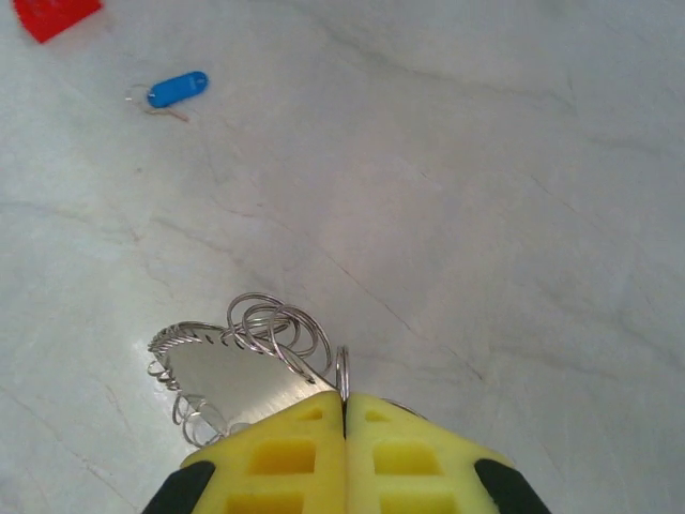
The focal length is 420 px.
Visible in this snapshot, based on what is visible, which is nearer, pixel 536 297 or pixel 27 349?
pixel 536 297

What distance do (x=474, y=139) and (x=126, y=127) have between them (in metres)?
0.255

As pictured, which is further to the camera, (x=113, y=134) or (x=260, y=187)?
(x=113, y=134)

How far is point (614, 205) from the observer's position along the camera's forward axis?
0.247 m

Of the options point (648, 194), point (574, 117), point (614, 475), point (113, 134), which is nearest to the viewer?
point (614, 475)

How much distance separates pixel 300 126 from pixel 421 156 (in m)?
0.088

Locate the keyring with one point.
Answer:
(230, 375)

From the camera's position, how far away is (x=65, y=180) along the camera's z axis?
311 millimetres

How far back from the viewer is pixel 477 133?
27.4 centimetres

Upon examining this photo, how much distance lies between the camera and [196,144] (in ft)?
0.998

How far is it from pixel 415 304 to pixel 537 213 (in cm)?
9.2

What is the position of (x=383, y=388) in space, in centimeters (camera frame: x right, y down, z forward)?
(2.6, 7.2, 23.4)

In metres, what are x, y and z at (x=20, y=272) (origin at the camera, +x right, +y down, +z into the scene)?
(-0.222, 0.010, 0.292)

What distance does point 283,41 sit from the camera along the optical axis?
322mm

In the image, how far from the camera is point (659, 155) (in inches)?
9.91

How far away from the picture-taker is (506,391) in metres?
0.225

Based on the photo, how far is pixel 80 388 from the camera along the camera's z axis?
0.260m

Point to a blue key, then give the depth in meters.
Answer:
[177, 88], 0.316 meters

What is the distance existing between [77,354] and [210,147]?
164 mm

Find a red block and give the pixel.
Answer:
(54, 14)
